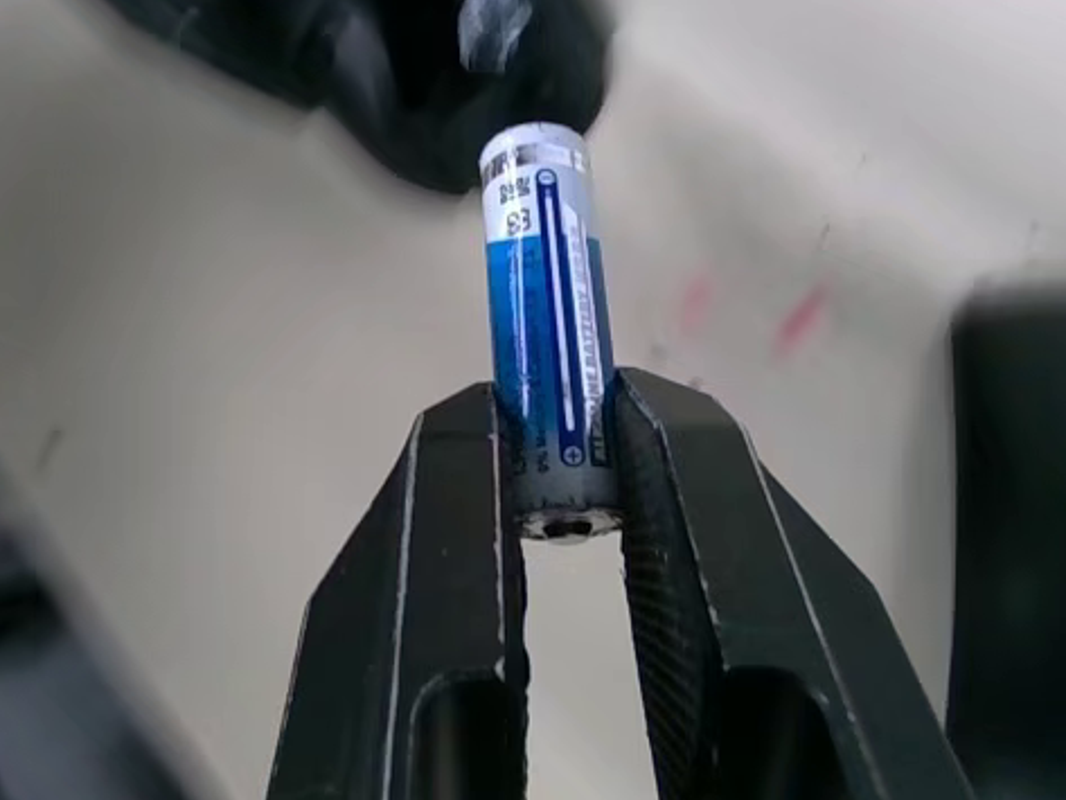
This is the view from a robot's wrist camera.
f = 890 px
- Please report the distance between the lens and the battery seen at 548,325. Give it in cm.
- 9.9 centimetres from the camera.
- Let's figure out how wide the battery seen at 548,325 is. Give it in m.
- Around 0.013 metres across.
